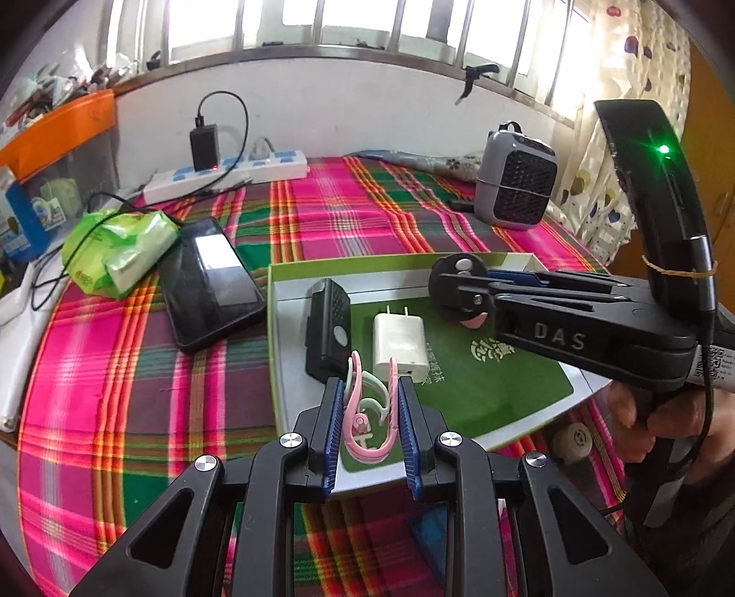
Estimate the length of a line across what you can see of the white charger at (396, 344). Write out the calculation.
Real size: about 3.1 cm
Edge pixels: (373, 344), (425, 344)
Size in pixels = 425 - 373 = 52 px
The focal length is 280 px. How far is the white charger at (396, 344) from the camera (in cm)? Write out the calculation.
Depth = focal length * real size / size in pixels = 280 * 3.1 / 52 = 16.7 cm
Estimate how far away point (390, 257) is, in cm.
20.0
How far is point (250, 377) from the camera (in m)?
0.160
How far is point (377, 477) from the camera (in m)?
0.127
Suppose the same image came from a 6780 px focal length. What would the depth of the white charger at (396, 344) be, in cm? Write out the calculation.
Depth = focal length * real size / size in pixels = 6780 * 3.1 / 52 = 404.2 cm
